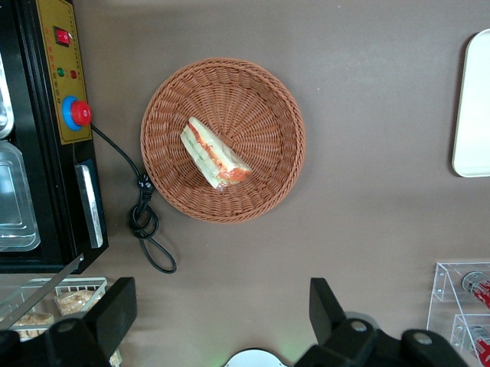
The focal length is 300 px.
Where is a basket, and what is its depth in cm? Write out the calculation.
Position in the image: (260, 92)
Edges: (140, 140), (305, 140)
Size in pixels = 305 − 140 = 165 px
Physical size ≈ 29.0 cm
Distance = focal length × physical size / size in pixels = 300 × 29.0 / 165 = 52.7 cm
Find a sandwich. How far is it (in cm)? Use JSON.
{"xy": [215, 153], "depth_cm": 48.3}
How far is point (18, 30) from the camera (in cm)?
40.3
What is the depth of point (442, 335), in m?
0.687
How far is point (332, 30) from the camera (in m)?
0.526
